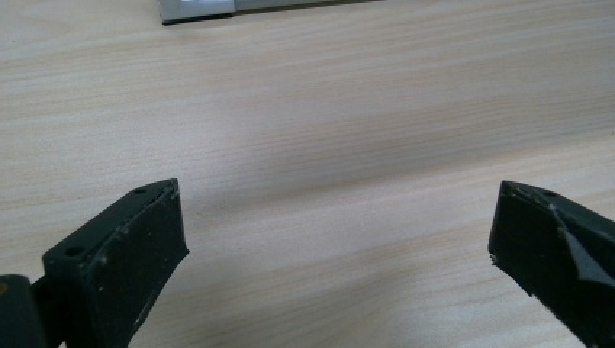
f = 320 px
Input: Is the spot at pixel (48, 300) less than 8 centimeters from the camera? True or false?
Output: True
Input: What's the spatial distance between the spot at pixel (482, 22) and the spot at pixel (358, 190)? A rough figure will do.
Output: Straight line: 14 centimeters.
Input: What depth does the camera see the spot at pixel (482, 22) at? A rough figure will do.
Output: Close to 19 centimeters.
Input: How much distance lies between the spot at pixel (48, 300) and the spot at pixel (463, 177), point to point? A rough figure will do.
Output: 15 centimeters
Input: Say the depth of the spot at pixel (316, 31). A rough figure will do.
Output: 17 centimeters from the camera.
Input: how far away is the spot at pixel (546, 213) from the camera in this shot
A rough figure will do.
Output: That's 7 centimeters.
